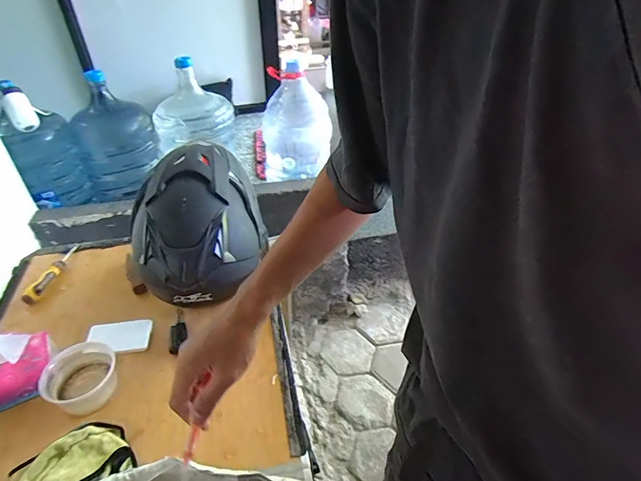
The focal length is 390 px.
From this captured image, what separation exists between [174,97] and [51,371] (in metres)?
0.929

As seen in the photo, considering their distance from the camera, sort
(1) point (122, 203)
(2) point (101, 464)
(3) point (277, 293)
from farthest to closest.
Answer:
(1) point (122, 203) > (2) point (101, 464) > (3) point (277, 293)

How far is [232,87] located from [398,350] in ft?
5.039

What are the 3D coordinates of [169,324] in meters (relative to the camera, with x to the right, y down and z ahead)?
(-0.301, 0.167, 0.748)

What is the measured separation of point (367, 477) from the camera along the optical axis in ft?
3.900

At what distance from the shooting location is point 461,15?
214 millimetres

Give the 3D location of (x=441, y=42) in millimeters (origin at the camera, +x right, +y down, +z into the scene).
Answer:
(68, -112, 228)

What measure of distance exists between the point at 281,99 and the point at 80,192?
0.789 meters

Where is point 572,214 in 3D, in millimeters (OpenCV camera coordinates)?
(123, -13, 205)

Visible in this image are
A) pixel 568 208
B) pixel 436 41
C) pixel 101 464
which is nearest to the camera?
pixel 568 208

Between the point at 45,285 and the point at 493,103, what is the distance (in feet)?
3.010

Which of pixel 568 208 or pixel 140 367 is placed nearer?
pixel 568 208

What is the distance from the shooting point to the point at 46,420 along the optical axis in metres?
0.592

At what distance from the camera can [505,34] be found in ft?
0.640

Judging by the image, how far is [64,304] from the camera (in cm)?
77.6

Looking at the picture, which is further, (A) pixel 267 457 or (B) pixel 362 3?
(A) pixel 267 457

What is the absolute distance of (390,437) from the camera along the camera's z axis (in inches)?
50.73

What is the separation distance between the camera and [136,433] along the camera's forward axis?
580 mm

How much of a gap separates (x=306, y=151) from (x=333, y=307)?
2.188ft

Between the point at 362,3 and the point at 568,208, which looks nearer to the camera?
the point at 568,208

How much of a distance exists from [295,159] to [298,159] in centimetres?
1.7

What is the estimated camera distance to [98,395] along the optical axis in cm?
61.6

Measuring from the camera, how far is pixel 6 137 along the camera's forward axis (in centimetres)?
110.3
